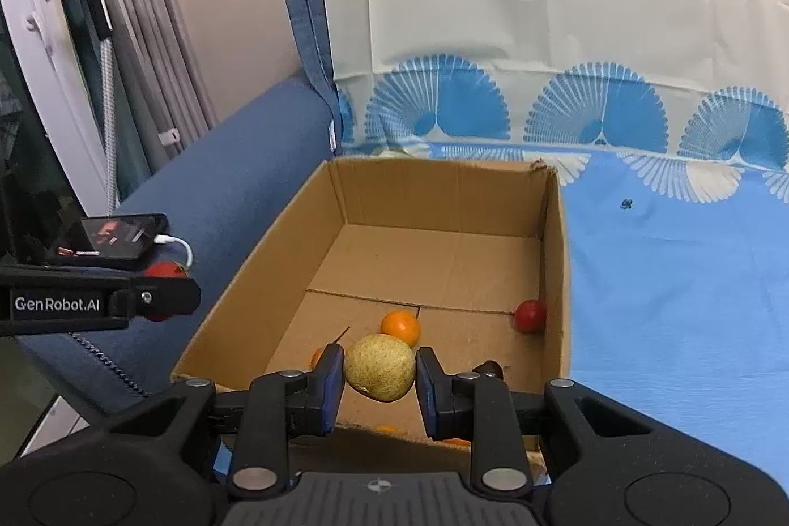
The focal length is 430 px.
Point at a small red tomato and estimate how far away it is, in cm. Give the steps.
Location: (531, 315)
Opposite edges: (529, 299), (529, 334)
Span in the image = 334 - 299 = 35 px
Actual span: about 3.4 cm
Distance = focal length * actual span / span in the image = 430 * 3.4 / 35 = 41.8 cm
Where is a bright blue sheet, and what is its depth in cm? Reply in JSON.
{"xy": [697, 286], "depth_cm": 42.2}
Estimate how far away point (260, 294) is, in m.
0.411
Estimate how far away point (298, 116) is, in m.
0.696
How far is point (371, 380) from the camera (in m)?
0.136
